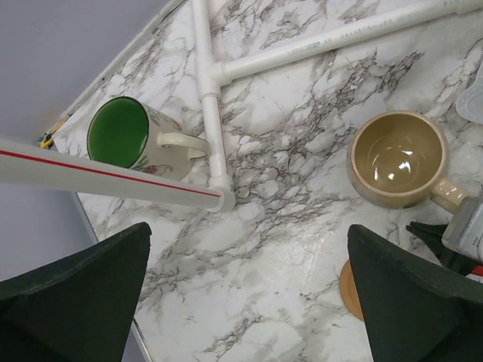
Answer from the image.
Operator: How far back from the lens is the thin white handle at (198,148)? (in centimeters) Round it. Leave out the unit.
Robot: 43
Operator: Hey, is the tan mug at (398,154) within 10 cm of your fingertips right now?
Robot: no
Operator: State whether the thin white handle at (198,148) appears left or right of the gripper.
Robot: left
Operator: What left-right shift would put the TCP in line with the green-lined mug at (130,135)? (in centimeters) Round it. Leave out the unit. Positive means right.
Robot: -18
